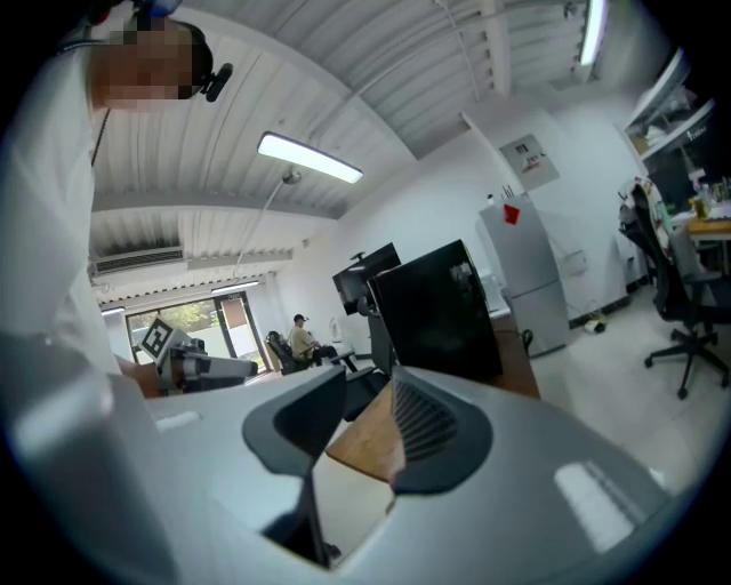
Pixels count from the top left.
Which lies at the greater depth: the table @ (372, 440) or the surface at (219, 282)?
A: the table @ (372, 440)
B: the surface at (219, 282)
B
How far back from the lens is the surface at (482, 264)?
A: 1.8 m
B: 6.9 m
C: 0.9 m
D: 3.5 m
A
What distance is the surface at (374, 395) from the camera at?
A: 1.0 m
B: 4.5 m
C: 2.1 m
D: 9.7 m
A
